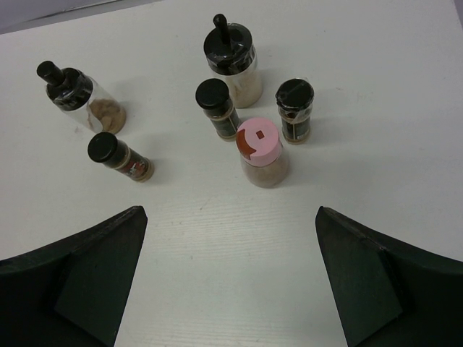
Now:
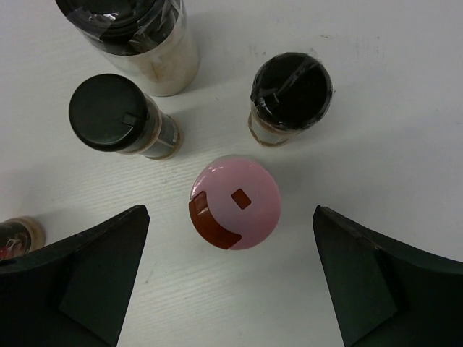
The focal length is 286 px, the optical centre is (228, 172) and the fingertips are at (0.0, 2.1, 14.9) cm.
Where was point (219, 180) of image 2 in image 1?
[251, 125]
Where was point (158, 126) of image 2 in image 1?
[231, 109]
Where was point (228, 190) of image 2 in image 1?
[255, 130]
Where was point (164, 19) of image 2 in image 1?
[245, 61]
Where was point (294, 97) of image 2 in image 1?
[294, 96]
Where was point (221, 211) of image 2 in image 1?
[250, 138]
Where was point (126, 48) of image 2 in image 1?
[226, 70]
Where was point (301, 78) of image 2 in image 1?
[299, 89]
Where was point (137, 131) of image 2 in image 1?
[222, 103]
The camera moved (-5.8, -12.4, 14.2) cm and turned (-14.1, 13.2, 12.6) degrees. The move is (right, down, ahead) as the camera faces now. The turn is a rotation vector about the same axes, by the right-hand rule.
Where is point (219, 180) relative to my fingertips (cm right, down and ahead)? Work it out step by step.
Match in image 1: (251, 125)
Lens distortion: small
With the camera's turn undone = (251, 125) rotated by (14.1, -13.2, -12.6) degrees = (164, 50)
Disparity in y = 50 - 180 = -130 px
Pixels from centre = 50 - 172 = -122 px
Depth = (focal length * move down - pixels from centre * move ahead) / disparity = (286 * (-12.4) - (-122) * 14.2) / (-130) = (-3546.4 - (-1732.4)) / (-130) = -1814 / (-130) = 14.0 cm
Right of the camera = (x - centre x) * depth / focal length = (219 - 228) * 14.0 / 286 = -0.4 cm
Down from the camera = (y - centre y) * depth / focal length = (180 - 172) * 14.0 / 286 = 0.4 cm
Offset = (right, down, depth) - fingertips = (-0.4, 0.4, 14.0) - (0.0, 2.1, 14.9) = (-0.4, -1.7, -0.9) cm
Is that point where the fingertips would close? maybe
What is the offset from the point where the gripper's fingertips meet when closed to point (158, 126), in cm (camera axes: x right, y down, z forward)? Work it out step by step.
Match in image 1: (231, 109)
Lens distortion: small
With the camera's turn undone = (231, 109) rotated by (14.1, -13.2, -12.6) degrees = (137, 35)
Disparity in y = 35 - 126 = -91 px
Pixels from centre = 35 - 172 = -137 px
Depth = (focal length * move down - pixels from centre * move ahead) / disparity = (286 * (-12.4) - (-137) * 14.2) / (-91) = (-3546.4 - (-1945.4)) / (-91) = -1601 / (-91) = 17.6 cm
Right of the camera = (x - centre x) * depth / focal length = (158 - 228) * 17.6 / 286 = -4.3 cm
Down from the camera = (y - centre y) * depth / focal length = (126 - 172) * 17.6 / 286 = -2.8 cm
Offset = (right, down, depth) - fingertips = (-4.3, -2.8, 17.6) - (0.0, 2.1, 14.9) = (-4.3, -4.9, 2.7) cm
Is that point where the fingertips would close? no
